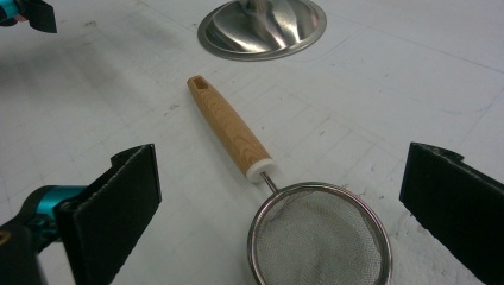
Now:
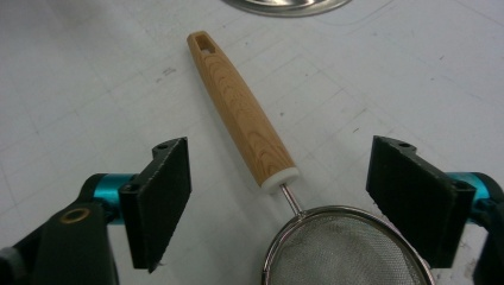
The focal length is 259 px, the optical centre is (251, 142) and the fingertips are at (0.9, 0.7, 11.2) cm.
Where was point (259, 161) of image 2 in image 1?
[243, 157]
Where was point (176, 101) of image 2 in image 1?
[180, 127]
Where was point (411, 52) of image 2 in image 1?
[362, 74]
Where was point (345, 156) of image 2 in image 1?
[314, 152]
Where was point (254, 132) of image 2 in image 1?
[238, 137]
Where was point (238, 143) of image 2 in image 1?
[227, 148]
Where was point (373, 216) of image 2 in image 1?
[335, 188]
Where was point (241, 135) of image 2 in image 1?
[229, 141]
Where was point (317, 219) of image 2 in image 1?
[291, 194]
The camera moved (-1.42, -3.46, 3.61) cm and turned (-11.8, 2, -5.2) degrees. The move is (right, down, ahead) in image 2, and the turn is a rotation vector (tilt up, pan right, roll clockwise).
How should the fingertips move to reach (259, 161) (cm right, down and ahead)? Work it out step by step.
In image 1: (243, 157)
Lens distortion: small
With the camera's turn undone = (243, 157) rotated by (11.8, -2, 5.2) degrees = (235, 102)
Shift in y = 102 - 161 = -59 px
Pixels from centre = 102 - 142 = -40 px
Depth = (focal length × move down - pixels from centre × move ahead) / shift = (259 × (-3.46) - (-40) × 3.61) / (-59) = (-896.14 - (-144.4)) / (-59) = -751.74 / (-59) = 12.7 cm
Right of the camera = (x - centre x) × depth / focal length = (259 - 251) × 12.7 / 259 = 0.4 cm
Down from the camera = (y - centre y) × depth / focal length = (161 - 142) × 12.7 / 259 = 0.9 cm
From the fingertips = (right, down, depth) - fingertips = (0.4, 0.9, 12.7) - (0.9, 0.7, 11.2) = (-0.5, 0.2, 1.5) cm
Would the fingertips close on that exact spot? maybe
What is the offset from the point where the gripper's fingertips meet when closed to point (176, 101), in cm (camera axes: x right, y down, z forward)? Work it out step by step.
In image 1: (180, 127)
Lens distortion: small
With the camera's turn undone = (180, 127) rotated by (11.8, -2, 5.2) degrees = (172, 64)
Shift in y = 64 - 101 = -37 px
Pixels from centre = 64 - 142 = -78 px
Depth = (focal length × move down - pixels from centre × move ahead) / shift = (259 × (-3.46) - (-78) × 3.61) / (-37) = (-896.14 - (-281.58)) / (-37) = -614.56 / (-37) = 16.6 cm
Right of the camera = (x - centre x) × depth / focal length = (176 - 251) × 16.6 / 259 = -4.8 cm
Down from the camera = (y - centre y) × depth / focal length = (101 - 142) × 16.6 / 259 = -2.6 cm
From the fingertips = (right, down, depth) - fingertips = (-4.8, -2.6, 16.6) - (0.9, 0.7, 11.2) = (-5.7, -3.3, 5.4) cm
Would the fingertips close on that exact spot? no
